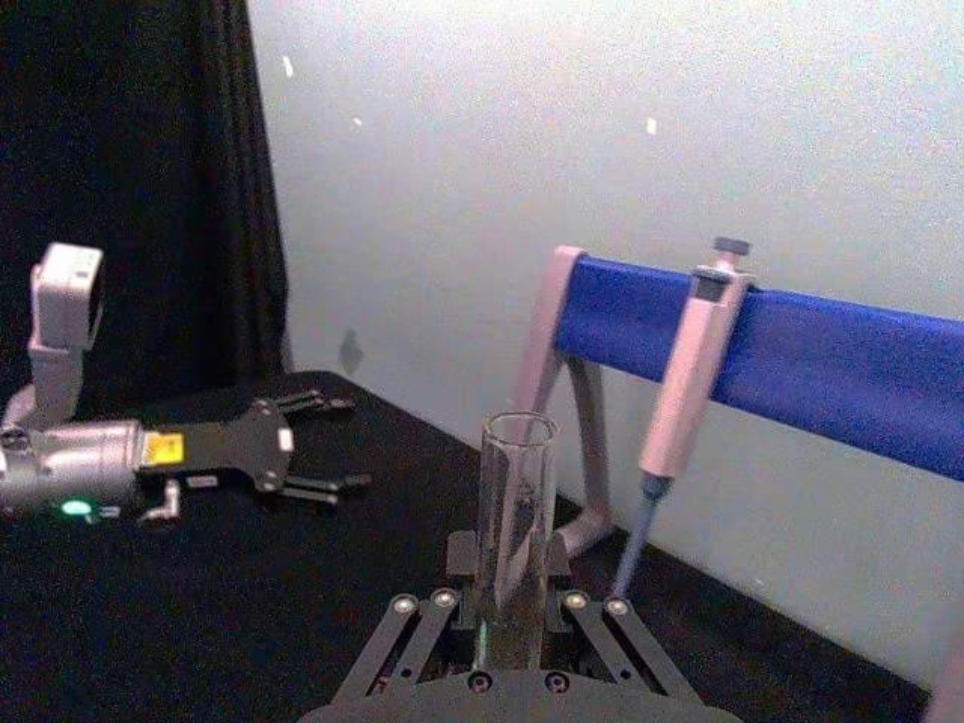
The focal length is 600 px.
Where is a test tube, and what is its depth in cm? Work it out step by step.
Location: (517, 482)
Opposite edges: (480, 539), (548, 542)
Size in the image = sqrt((548 - 480)**2 + (542 - 539)**2) = 68 px
Physical size ~ 1.5 cm
Distance from the camera = focal length * physical size / size in the image = 600 * 1.5 / 68 = 13.2 cm
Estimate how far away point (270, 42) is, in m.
0.88
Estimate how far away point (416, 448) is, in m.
0.71
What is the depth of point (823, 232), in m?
0.39
